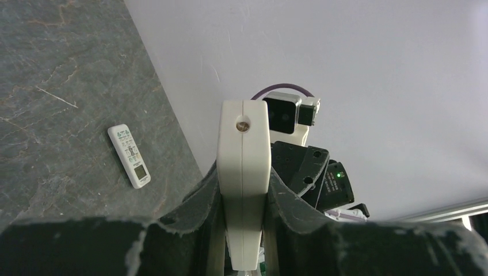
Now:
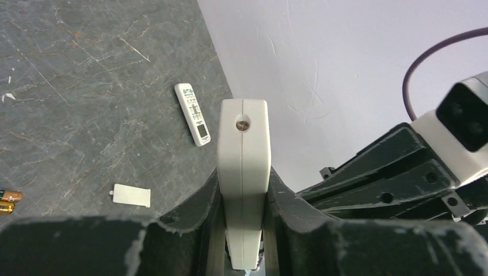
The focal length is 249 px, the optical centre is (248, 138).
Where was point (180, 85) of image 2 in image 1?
[114, 129]
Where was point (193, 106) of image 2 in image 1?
[129, 148]
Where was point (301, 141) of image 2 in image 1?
hidden
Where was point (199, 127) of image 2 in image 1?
[136, 169]
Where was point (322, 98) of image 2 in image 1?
hidden
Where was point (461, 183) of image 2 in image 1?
hidden
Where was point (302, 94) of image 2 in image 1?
hidden
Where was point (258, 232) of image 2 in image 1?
moved
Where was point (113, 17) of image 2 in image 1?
[29, 67]
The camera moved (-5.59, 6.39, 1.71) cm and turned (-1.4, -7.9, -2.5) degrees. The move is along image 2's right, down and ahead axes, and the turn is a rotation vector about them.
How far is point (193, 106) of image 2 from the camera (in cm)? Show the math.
Match in image 1: (129, 148)
Lens distortion: small
Corrected for the turn = (129, 148) rotated by (1.4, 7.9, 2.5) degrees = (169, 137)
Parallax in y = 137 - 106 = 31 px
Pixels from centre = 137 - 138 = -1 px
Depth = (focal length * move down - pixels from centre * move ahead) / parallax = (249 * 6.39 - (-1) * 1.71) / 31 = (1591.11 - (-1.71)) / 31 = 1592.82 / 31 = 51.4 cm
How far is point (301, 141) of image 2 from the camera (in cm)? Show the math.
Match in image 1: hidden, so can't triangulate
Estimated depth ≈ 81.2 cm
